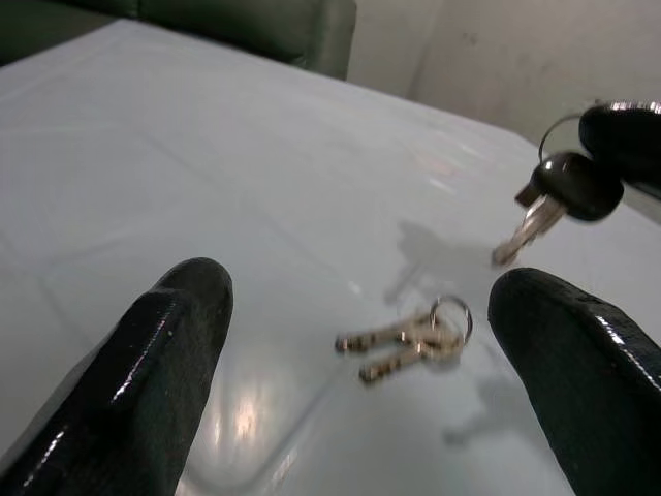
Measured in 3D, the distance from point (284, 70) to point (578, 216) is sixty-one centimetres.
The Euclidean distance from point (212, 245) to point (105, 119) measures seventeen centimetres.
Measured from the camera, point (212, 245) is twenty centimetres away.
Between point (525, 353) and point (284, 70), the object deeper in the scene is point (284, 70).
Comparing point (578, 216) with point (347, 460), the object at greater depth is point (578, 216).
distance from point (347, 460) to point (62, 241) is roughly fourteen centimetres
Along the camera's viewing axis, point (62, 241) is seventeen centimetres out.
The picture puts point (105, 119) at a depth of twenty-nine centimetres.
